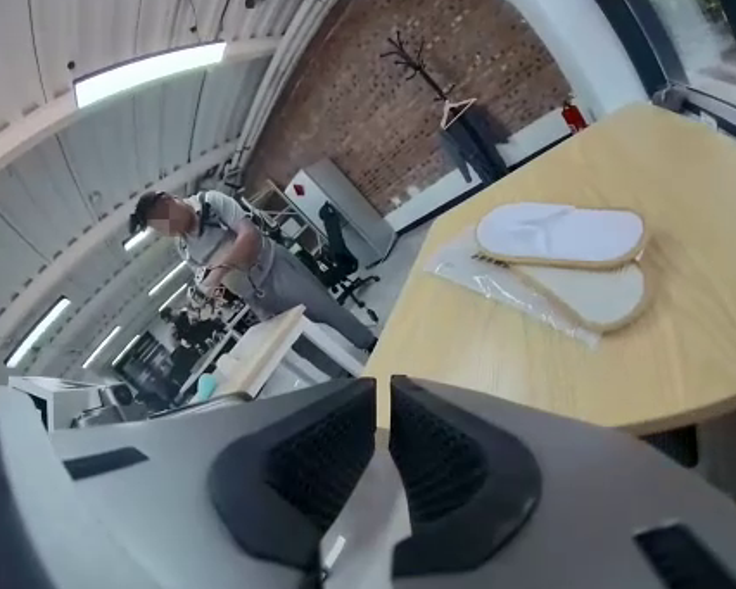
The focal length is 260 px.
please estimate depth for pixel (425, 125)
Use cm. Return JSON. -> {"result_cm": 232.1}
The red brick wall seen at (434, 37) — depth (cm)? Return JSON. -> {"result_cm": 161.6}
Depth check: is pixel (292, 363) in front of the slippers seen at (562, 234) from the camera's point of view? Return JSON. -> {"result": false}
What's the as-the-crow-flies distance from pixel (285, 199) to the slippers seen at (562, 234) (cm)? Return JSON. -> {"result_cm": 433.0}
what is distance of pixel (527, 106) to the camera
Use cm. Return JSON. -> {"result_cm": 172.6}
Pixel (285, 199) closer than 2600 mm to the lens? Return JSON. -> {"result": false}
